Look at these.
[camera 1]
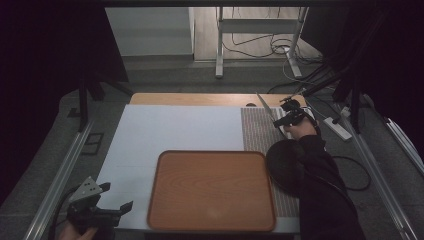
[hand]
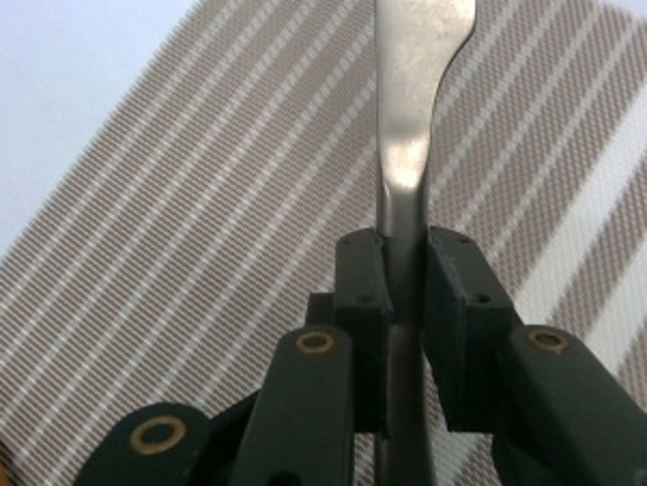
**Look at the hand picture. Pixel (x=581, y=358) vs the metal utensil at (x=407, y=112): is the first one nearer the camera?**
yes

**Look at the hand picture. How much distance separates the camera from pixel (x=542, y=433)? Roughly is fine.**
6 centimeters

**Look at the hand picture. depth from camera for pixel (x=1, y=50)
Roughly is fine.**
19 centimeters

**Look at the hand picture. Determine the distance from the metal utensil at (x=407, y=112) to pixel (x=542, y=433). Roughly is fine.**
6 centimeters

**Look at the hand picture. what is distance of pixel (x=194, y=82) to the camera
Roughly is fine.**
17 centimeters

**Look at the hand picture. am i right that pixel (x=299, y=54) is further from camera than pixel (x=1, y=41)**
no

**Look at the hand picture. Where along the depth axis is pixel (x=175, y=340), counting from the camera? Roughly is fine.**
15 centimeters

